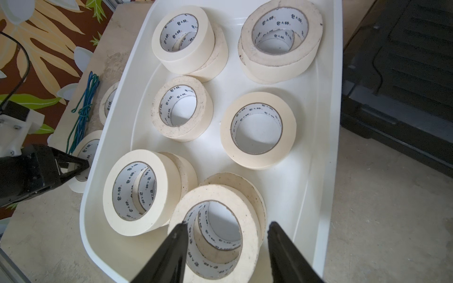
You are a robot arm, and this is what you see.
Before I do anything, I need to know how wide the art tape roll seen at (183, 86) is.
Roughly 11.5 cm.

